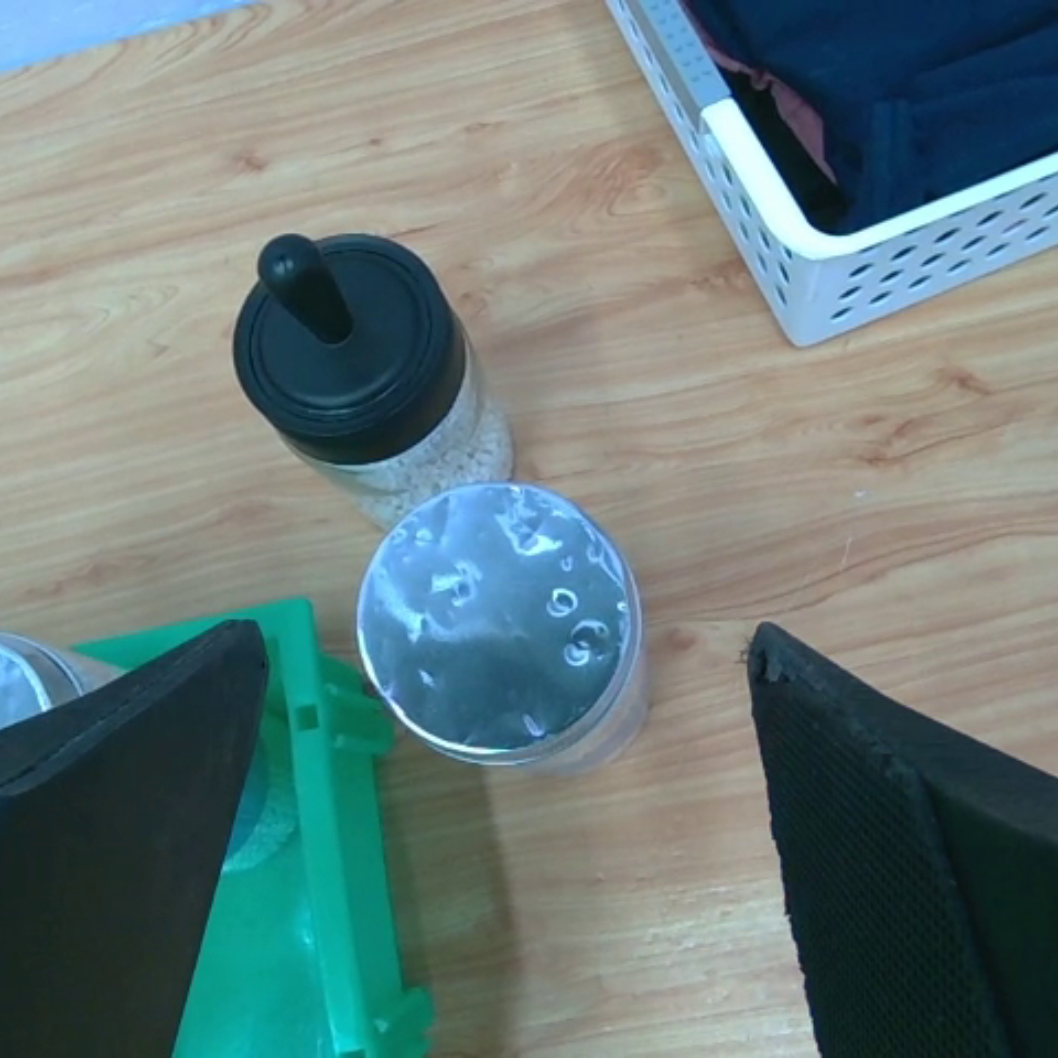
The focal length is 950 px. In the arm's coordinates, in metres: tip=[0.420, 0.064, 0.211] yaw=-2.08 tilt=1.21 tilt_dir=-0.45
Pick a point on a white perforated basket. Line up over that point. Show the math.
White perforated basket: pixel (836, 281)
Where the gripper would land: (533, 689)
Gap right in the picture ~ 0.083 m
Gap up in the picture ~ 0.141 m
Picture right, in the arm's axes = (cos(yaw), sin(yaw)) = (cos(-2.08), sin(-2.08)) = (-0.487, -0.873)
Picture up, in the arm's axes = (-sin(yaw), cos(yaw)) = (0.873, -0.487)
Move = gap right * picture right + gap up * picture up = 0.083 * (-0.487, -0.873) + 0.141 * (0.873, -0.487) = (0.083, -0.141) m
Goal = tip + move = (0.420, 0.064) + (0.083, -0.141) = (0.503, -0.077) m
Distance to move = sqrt(0.083**2 + (-0.141)**2) = 0.164 m
Lined up to begin with (within 0.02 m)? 0.164 >= 0.02, so no
